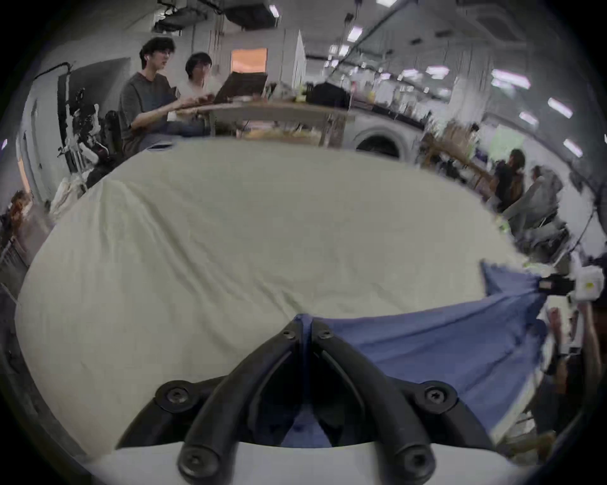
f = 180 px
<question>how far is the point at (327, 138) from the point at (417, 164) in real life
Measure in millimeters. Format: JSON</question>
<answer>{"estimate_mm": 758}</answer>
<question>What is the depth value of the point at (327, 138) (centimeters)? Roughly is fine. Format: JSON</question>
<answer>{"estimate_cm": 103}</answer>
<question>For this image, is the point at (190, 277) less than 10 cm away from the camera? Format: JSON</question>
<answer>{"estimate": false}</answer>
